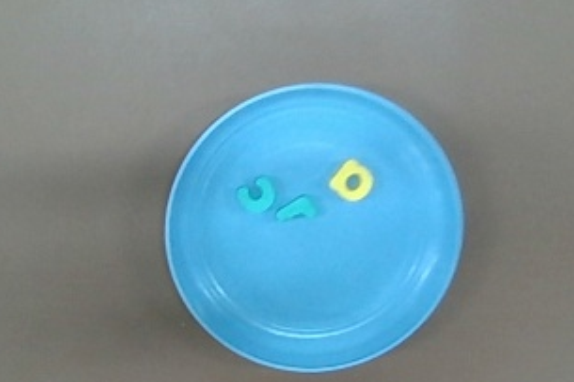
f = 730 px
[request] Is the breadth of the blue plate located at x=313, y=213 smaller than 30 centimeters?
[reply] yep
